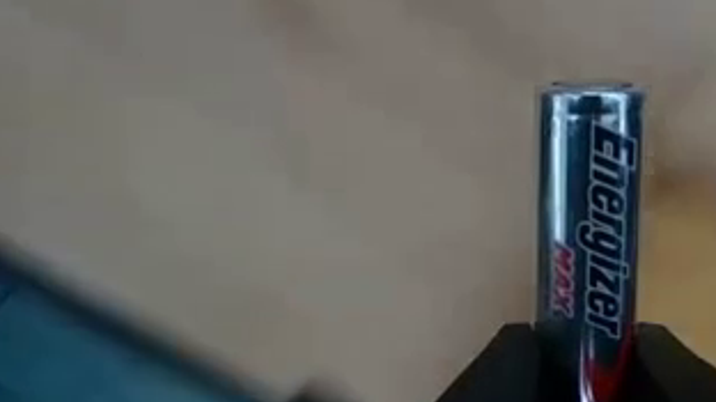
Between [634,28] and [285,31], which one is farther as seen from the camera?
[285,31]

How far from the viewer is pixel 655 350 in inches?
3.40

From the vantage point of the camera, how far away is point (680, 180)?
0.215 m

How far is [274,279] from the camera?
0.968ft

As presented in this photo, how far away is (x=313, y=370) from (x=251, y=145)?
10.9cm

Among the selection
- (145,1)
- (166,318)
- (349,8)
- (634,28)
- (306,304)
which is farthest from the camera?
(166,318)

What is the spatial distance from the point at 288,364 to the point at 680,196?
0.180 meters

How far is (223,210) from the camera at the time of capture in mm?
282

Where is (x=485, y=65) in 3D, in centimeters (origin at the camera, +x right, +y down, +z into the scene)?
(3.7, -3.9, 21.6)

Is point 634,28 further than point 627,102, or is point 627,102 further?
point 634,28

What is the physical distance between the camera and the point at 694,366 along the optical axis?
0.081 meters

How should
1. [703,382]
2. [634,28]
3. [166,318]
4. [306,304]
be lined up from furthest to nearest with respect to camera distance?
[166,318]
[306,304]
[634,28]
[703,382]

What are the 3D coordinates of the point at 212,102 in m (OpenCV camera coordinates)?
(-0.045, -0.032, 0.255)

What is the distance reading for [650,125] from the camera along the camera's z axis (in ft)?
0.684

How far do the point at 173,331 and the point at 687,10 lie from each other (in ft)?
0.794

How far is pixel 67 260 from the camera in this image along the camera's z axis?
1.063 feet

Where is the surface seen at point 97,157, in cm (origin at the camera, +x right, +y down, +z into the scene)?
(-8.9, -1.5, 28.5)

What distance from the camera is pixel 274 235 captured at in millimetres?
282

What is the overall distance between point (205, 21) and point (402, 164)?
7.3cm

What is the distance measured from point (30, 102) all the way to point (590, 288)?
0.241m

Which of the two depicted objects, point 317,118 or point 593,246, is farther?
point 317,118

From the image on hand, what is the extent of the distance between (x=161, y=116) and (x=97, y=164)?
38mm

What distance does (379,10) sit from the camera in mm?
217
